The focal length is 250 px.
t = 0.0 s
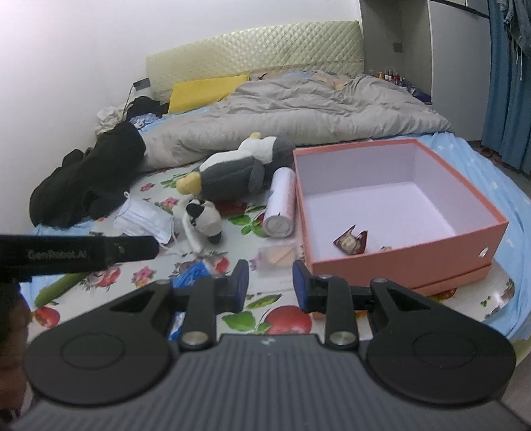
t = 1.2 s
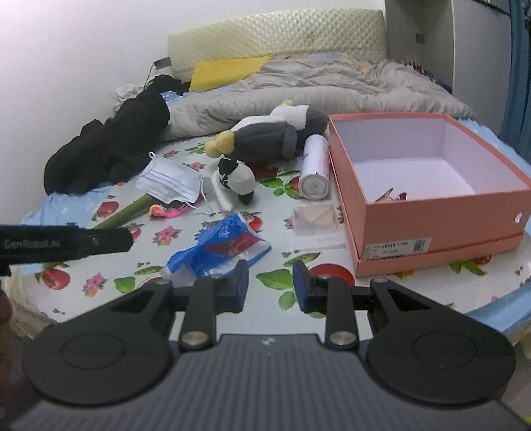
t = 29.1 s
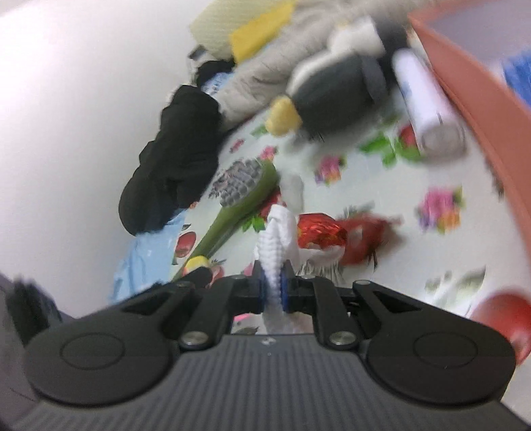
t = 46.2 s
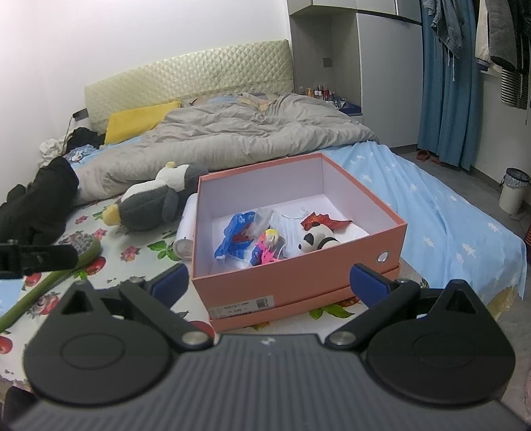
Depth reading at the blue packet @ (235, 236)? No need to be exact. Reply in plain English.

The blue packet @ (235, 236) sits about 45 cm away.

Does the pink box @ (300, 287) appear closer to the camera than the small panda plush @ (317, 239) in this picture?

yes

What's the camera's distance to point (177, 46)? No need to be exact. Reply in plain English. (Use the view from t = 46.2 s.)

It's about 166 cm away.

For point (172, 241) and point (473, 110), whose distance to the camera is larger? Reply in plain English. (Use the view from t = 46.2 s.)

Point (473, 110).

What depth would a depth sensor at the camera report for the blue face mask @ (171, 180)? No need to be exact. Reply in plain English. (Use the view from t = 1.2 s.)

Estimated at 53 cm.

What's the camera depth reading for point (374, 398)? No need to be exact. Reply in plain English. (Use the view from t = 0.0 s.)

Its depth is about 4 cm.

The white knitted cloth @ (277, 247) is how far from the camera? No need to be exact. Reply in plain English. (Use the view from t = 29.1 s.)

Maybe 15 cm.

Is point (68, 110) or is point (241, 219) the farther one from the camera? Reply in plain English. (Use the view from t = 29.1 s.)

Point (68, 110).

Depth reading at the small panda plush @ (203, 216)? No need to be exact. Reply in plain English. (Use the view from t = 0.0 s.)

Approximately 48 cm.

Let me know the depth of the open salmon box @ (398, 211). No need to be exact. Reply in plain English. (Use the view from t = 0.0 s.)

Close to 49 cm.

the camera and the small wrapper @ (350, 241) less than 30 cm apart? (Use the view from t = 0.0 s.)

no

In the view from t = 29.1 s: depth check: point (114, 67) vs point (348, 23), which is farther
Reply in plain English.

Point (114, 67), I'd say.

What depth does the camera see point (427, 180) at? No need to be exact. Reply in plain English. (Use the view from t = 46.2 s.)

Looks like 65 cm.

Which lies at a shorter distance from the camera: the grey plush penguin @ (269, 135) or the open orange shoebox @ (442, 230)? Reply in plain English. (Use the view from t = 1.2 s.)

the open orange shoebox

